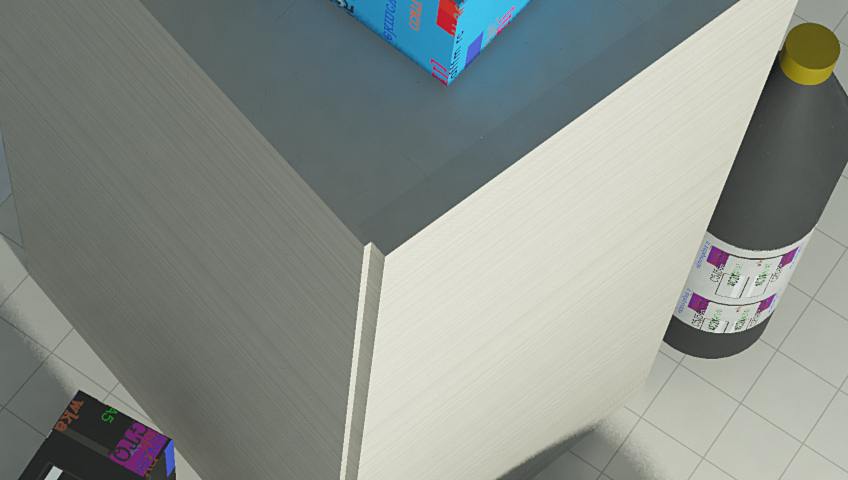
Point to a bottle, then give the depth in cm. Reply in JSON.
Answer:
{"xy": [767, 201], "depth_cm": 124.9}

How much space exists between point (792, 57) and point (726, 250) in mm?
167

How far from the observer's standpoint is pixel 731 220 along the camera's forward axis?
1.28 metres

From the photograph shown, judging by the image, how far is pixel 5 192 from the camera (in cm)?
242.7

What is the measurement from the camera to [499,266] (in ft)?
3.31

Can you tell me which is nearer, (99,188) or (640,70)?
(640,70)

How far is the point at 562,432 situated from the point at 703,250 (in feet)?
0.47

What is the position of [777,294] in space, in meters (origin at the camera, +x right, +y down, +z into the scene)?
(0.222, 0.034, 1.380)

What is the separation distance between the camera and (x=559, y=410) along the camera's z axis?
1.30 metres

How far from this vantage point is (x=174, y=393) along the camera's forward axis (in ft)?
4.27

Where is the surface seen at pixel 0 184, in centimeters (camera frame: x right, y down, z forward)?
(-46.8, -6.1, 243.1)

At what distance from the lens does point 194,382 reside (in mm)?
1247

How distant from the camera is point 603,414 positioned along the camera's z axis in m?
1.40

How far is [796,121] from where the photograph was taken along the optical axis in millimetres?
1209

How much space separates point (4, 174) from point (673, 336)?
1195mm

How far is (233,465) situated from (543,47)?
1.431 ft

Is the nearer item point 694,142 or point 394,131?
point 394,131

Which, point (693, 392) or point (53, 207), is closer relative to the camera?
point (53, 207)
